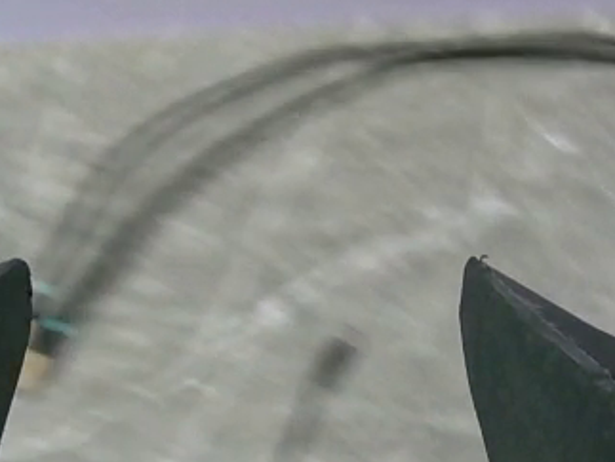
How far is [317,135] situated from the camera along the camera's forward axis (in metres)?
0.490

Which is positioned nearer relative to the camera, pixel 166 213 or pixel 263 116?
pixel 166 213

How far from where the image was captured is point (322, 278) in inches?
16.28

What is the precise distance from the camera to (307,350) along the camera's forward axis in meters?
0.385

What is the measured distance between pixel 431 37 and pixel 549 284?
0.230m

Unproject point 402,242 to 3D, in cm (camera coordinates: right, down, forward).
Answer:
(5.3, 0.6, 42.4)

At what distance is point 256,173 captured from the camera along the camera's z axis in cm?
47.3

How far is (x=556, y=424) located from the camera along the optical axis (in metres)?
0.103

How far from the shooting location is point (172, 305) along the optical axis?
16.24 inches

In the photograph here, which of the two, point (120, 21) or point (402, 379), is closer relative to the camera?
point (402, 379)

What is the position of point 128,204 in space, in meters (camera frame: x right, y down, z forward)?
(-0.113, -0.017, 0.468)

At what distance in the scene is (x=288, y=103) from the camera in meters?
0.514

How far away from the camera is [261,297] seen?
16.14 inches

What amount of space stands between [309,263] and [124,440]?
0.135 m

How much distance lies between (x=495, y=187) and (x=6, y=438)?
0.980 ft

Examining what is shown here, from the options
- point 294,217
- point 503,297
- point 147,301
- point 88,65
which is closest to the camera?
point 503,297

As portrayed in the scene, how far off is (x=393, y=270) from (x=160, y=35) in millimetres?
302

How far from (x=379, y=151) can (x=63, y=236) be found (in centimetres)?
20.4

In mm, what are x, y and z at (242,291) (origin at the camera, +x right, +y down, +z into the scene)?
(-36, 33, 413)

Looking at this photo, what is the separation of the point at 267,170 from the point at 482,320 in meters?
0.347

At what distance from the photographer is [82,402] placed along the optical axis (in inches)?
14.91

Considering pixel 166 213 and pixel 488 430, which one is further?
pixel 166 213

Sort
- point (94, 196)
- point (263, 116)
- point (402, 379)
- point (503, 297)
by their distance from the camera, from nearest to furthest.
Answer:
1. point (503, 297)
2. point (402, 379)
3. point (94, 196)
4. point (263, 116)
